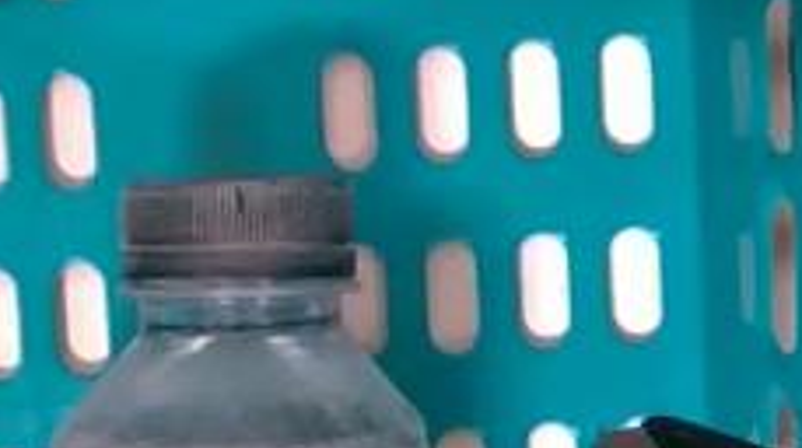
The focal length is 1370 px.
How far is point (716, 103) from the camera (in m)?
0.255
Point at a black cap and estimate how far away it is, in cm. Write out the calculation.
Location: (187, 229)
Edge pixels: (123, 231), (351, 227)
Size in pixels = √((351 − 123)² + (231 − 227)²) = 228 px
Physical size ≈ 3.7 cm
Depth = focal length × physical size ÷ size in pixels = 1370 × 3.7 ÷ 228 = 22.2 cm
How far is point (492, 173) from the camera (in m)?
0.269
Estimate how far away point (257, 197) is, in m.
0.216
